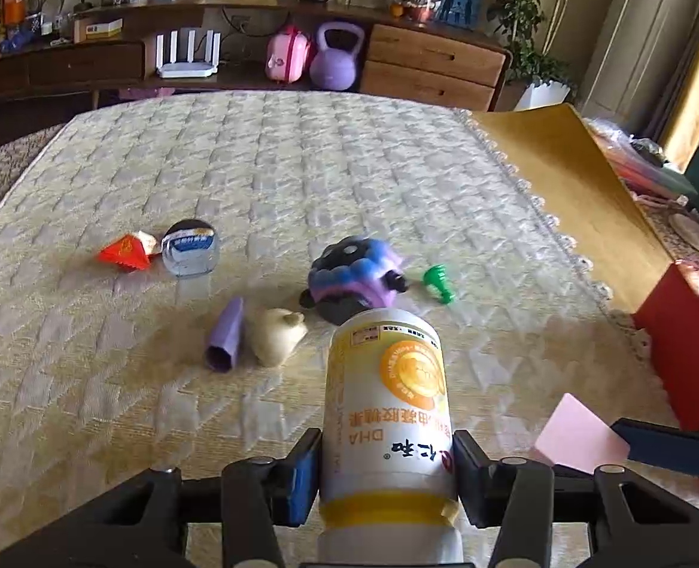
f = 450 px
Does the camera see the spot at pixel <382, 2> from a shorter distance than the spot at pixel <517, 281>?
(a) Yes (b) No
(b) No
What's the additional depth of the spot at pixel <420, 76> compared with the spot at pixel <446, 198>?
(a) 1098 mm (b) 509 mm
(a) 1098 mm
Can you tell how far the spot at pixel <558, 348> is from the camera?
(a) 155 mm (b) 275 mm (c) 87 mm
(b) 275 mm
